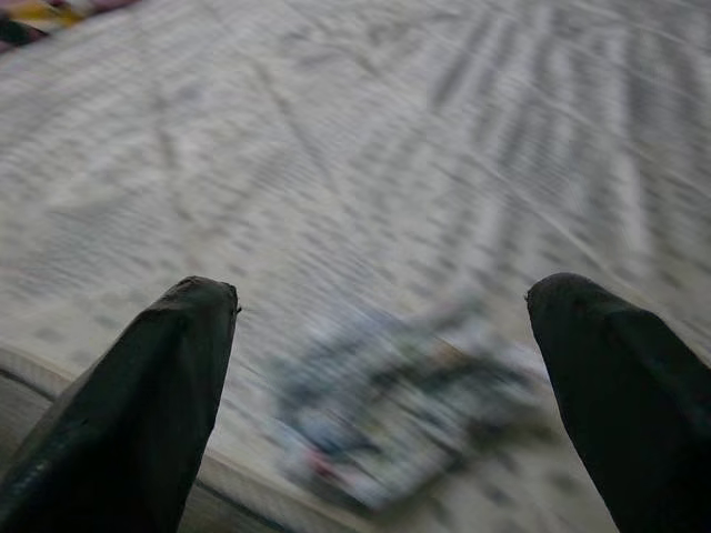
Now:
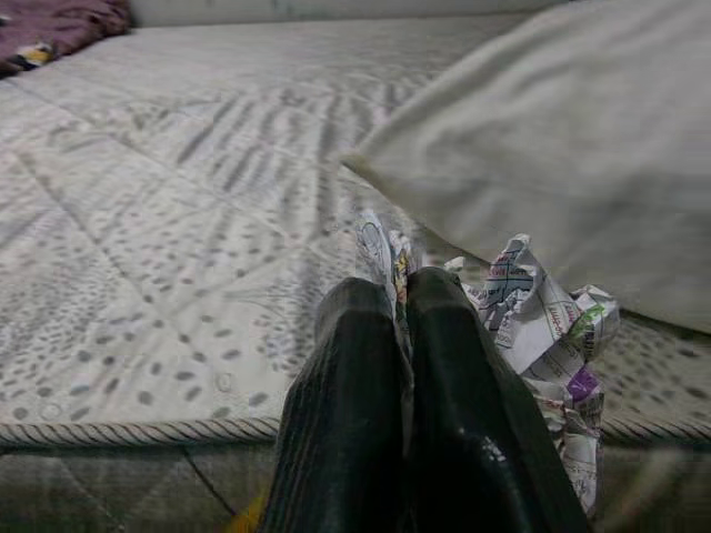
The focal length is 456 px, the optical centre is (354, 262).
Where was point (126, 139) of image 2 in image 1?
[364, 59]
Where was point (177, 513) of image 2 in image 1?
out of view
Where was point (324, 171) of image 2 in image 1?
[642, 159]
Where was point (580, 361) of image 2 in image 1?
on the gripper
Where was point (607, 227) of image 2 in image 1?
out of view
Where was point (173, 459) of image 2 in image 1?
out of view
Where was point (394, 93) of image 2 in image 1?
out of view
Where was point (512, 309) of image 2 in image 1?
moved
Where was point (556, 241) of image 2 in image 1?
out of view
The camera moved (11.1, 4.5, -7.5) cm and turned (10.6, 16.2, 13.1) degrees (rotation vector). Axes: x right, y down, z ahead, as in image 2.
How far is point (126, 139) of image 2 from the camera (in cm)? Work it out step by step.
Match in image 1: (364, 59)
Lens distortion: small
Without the rotation = (364, 59) rotated by (-10.6, -16.2, -13.1) degrees = (200, 164)
Shift in x = 200 − 126 = 74 px
Pixels from centre = 200 − 354 = -154 px
Depth = (focal length × move right − pixels from centre × move ahead) ÷ shift = (456 × 11.1 − (-154) × (-7.5)) ÷ 74 = (5061.6 − 1155) ÷ 74 = 3906.6 ÷ 74 = 52.8 cm
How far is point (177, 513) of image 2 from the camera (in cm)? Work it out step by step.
Match in image 1: out of view, so can't triangulate
Estimated depth ≈ 19.5 cm
